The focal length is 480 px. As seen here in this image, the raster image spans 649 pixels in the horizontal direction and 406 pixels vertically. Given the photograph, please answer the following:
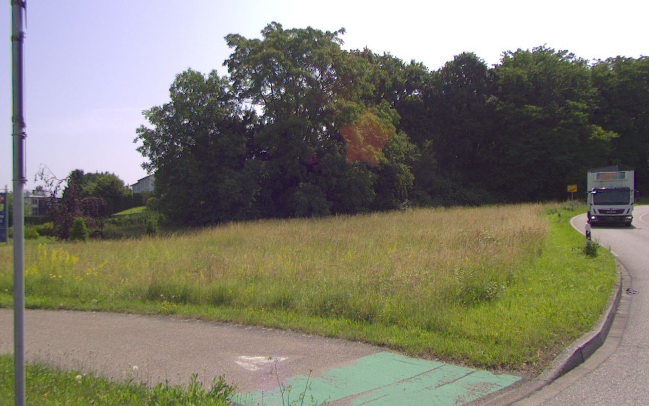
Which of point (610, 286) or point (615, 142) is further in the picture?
point (615, 142)

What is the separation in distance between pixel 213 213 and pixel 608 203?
102ft

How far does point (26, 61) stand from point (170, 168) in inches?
1982

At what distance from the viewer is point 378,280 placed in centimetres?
872

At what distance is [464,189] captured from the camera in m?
66.2

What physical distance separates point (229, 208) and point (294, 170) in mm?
7012

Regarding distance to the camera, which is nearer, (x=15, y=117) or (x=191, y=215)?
(x=15, y=117)

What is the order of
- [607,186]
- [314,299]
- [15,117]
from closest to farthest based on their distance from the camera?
[15,117] < [314,299] < [607,186]

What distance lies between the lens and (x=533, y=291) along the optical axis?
9098 millimetres

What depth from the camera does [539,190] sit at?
6998cm

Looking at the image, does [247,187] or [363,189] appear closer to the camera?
[247,187]

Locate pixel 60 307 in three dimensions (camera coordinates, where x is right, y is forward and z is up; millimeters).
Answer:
(-4938, 8605, -1879)

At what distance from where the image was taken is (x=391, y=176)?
58.4 metres

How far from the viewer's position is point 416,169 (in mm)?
63105

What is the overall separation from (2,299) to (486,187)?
6677cm

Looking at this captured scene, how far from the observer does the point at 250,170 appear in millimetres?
43265

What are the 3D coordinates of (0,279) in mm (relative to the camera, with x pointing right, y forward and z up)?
(-7109, 10010, -1608)

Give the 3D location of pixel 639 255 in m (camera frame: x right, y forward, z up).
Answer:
(10.07, 16.42, -1.64)

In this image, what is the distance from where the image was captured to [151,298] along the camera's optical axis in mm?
9052

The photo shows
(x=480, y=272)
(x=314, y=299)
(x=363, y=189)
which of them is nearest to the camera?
(x=314, y=299)

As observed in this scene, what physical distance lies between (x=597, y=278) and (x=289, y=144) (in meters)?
35.9

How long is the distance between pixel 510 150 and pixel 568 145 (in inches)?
287

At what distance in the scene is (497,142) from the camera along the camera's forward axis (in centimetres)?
7310
